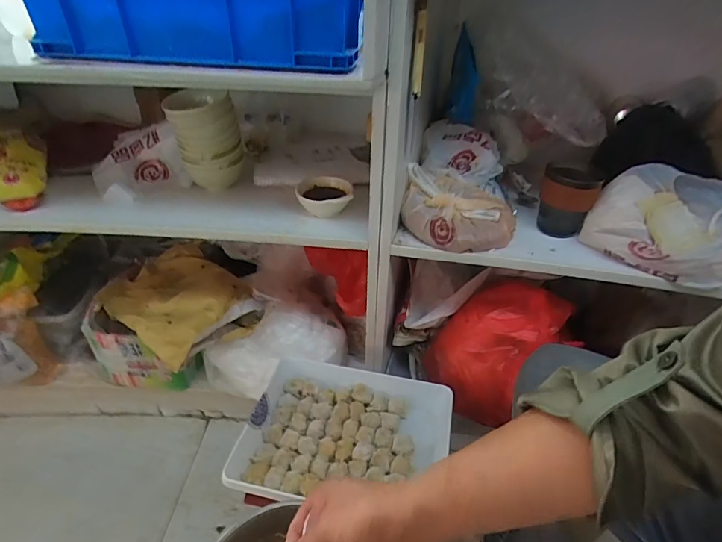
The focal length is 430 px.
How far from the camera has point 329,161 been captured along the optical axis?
0.882m

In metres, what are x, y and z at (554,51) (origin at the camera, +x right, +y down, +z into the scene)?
(0.265, -0.299, 0.585)

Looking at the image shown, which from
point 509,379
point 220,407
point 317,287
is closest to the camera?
point 509,379

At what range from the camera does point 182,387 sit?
985mm

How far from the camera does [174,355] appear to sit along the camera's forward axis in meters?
0.836

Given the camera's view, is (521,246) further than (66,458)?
No

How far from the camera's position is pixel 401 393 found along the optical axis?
753 mm

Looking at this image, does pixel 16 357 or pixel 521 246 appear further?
pixel 16 357

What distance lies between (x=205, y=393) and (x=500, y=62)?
91.8 cm

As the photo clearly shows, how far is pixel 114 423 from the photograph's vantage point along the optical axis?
1024 mm

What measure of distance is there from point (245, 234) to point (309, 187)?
16.1 cm

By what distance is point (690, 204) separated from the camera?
25.78 inches

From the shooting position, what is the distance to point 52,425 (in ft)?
3.295

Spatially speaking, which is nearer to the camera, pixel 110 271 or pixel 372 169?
pixel 372 169

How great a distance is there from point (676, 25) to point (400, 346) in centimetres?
72.2

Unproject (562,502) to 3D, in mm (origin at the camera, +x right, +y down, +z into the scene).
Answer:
(157, 180, 333)

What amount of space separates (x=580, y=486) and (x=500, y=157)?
54.3cm

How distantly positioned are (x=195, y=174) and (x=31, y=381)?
647 millimetres

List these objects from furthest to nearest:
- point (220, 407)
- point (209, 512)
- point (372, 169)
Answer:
point (220, 407), point (209, 512), point (372, 169)

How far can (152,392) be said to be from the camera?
3.264 feet

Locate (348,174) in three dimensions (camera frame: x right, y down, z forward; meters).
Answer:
(-0.024, -0.189, 0.838)

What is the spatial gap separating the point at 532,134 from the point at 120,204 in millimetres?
741

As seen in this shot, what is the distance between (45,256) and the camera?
3.335ft
